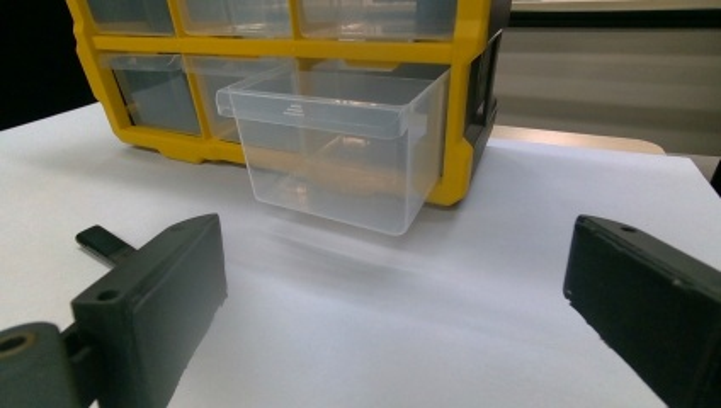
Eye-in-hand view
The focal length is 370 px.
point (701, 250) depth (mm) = 227
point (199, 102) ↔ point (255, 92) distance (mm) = 173
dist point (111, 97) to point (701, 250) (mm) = 528
